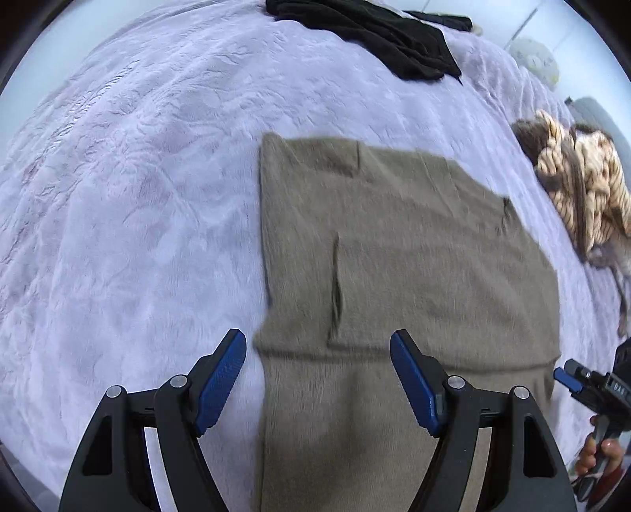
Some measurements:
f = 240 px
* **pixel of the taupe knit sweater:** (410, 252)
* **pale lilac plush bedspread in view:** Y
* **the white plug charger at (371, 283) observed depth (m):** Not found
